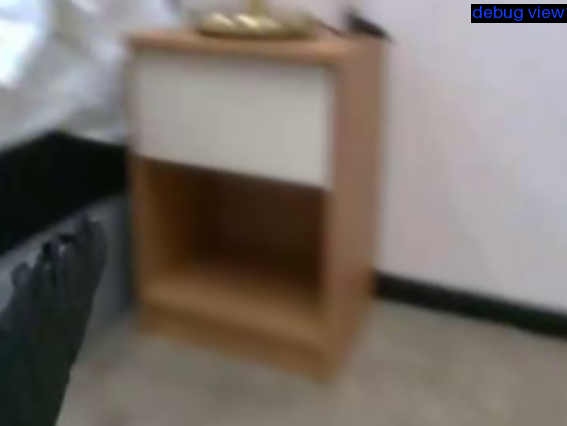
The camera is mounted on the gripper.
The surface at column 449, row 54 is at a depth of 115.2 cm.
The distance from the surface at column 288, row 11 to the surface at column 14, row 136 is 56.3 cm.
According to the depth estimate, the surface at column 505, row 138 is 113.6 cm from the camera.
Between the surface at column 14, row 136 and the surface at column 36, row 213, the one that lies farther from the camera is the surface at column 36, row 213.
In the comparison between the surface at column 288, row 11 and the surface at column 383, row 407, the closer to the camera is the surface at column 383, row 407.
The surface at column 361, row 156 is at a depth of 108.8 cm.
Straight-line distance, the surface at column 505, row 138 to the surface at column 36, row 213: 87.9 cm.
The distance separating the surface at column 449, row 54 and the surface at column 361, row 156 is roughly 25.1 cm.
